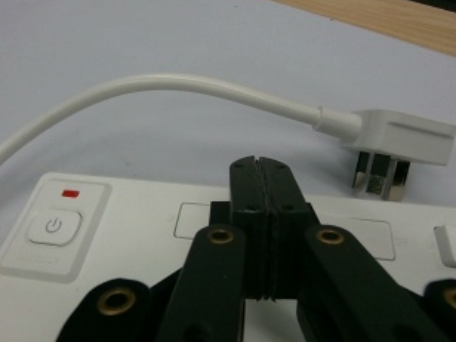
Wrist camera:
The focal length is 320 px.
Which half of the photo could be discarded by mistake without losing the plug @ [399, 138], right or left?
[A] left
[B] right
[A] left
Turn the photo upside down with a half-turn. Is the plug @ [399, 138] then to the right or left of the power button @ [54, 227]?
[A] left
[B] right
[A] left
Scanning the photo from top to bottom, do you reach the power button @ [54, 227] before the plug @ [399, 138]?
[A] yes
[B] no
[B] no
